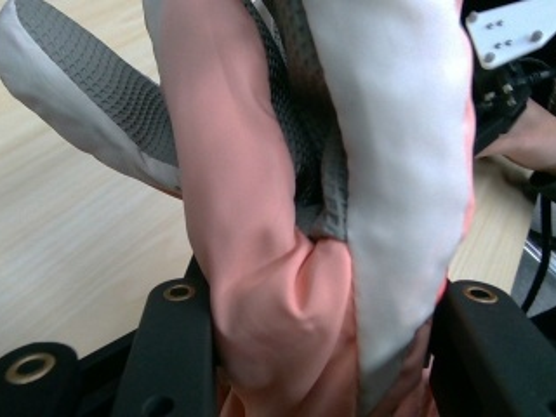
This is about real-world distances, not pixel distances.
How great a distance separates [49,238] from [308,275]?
21.8 cm

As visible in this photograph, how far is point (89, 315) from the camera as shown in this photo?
21.9cm

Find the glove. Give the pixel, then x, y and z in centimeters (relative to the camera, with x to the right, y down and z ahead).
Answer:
(313, 200), at (0.8, -0.2, 8.0)

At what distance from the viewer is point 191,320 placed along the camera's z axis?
0.07 m

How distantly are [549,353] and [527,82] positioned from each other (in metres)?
0.32

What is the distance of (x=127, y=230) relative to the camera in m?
0.25

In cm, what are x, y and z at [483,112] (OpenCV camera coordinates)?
(17.4, -8.2, 32.0)

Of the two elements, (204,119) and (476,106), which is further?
(476,106)

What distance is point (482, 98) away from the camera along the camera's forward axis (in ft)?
1.05

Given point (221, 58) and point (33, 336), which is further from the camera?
point (33, 336)

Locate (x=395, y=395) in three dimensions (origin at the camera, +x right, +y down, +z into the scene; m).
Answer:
(0.023, 0.036, 0.073)

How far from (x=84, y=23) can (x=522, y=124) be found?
39.3cm

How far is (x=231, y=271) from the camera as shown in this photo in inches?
2.66

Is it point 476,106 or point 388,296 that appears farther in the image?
point 476,106

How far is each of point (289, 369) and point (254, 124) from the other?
0.145 ft

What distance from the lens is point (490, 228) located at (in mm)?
384

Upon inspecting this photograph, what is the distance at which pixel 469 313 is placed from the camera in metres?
0.07

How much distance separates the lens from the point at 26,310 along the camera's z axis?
0.21m
